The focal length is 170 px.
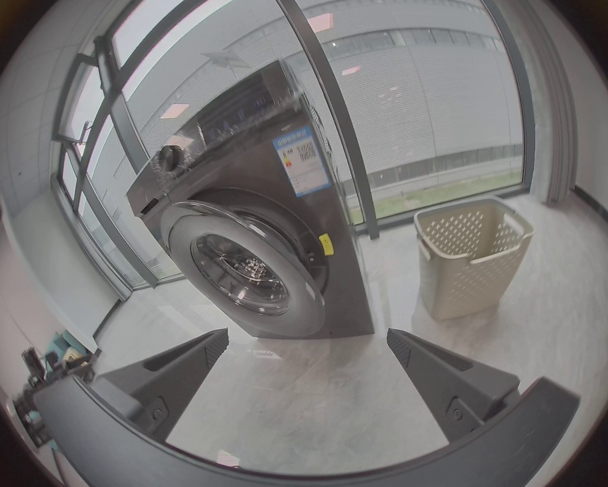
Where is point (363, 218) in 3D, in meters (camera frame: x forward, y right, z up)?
(1.057, 0.383, 0.160)

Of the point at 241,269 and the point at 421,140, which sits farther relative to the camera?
the point at 421,140

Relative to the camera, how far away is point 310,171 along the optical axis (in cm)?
28.3

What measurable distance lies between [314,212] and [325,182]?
2.50 inches

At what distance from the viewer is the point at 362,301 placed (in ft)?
1.537

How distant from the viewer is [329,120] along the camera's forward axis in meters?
0.770

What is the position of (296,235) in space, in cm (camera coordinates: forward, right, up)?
(37.6, -1.6, 1.7)

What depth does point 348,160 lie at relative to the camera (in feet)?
2.696

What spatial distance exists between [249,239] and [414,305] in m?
0.701

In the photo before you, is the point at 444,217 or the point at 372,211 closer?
the point at 444,217

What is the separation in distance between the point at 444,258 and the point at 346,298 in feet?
0.929

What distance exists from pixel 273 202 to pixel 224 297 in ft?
1.264

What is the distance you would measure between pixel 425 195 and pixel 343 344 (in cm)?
103.9

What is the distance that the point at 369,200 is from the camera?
922 mm

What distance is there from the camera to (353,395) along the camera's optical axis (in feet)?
1.452

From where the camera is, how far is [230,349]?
776mm

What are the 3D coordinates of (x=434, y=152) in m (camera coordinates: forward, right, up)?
(0.798, 0.782, 0.545)

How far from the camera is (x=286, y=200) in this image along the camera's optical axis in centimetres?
32.2

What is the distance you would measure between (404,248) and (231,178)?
3.066 feet

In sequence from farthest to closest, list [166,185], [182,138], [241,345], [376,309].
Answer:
[241,345], [376,309], [166,185], [182,138]

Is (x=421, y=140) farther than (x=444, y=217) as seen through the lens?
Yes

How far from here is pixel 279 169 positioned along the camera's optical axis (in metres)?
0.288

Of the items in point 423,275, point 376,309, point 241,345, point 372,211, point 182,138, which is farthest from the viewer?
point 372,211
